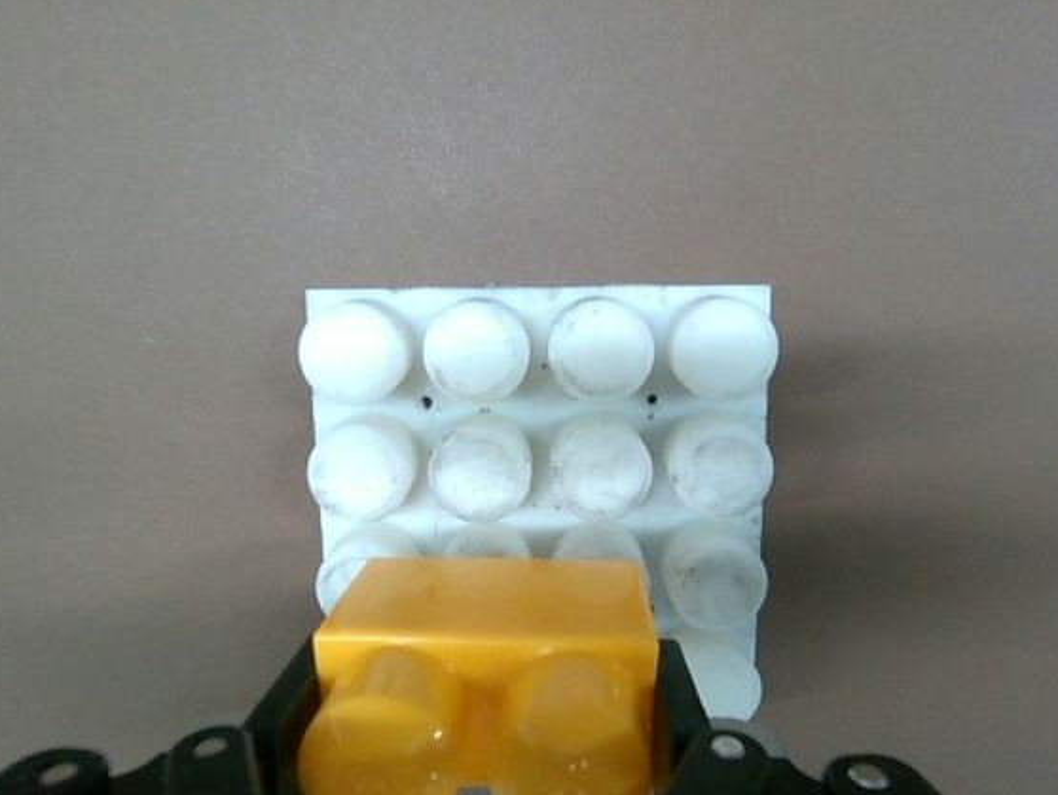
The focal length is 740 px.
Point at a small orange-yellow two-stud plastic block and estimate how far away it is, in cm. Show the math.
Position in the image: (501, 674)
Edges: (323, 699), (651, 699)
Apparent size = 651 - 323 = 328 px
Real size ≈ 5.9 cm
Distance from the camera = focal length × real size / apparent size = 740 × 5.9 / 328 = 13.3 cm
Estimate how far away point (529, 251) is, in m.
0.205
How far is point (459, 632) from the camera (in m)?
0.138
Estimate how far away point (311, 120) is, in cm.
19.8
